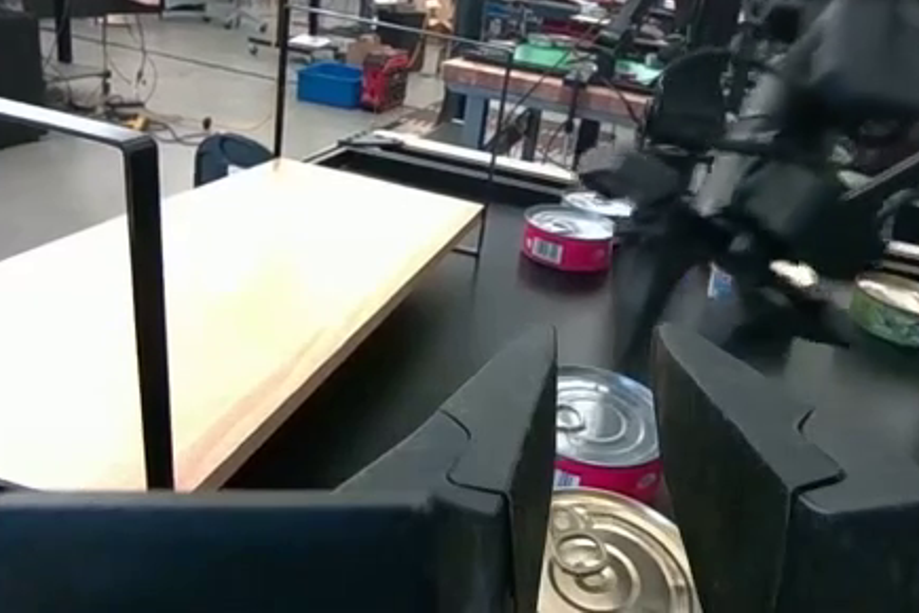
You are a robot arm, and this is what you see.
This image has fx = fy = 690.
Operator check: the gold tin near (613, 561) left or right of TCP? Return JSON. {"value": "right"}
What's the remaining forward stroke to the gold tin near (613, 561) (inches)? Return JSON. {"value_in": 4.3}
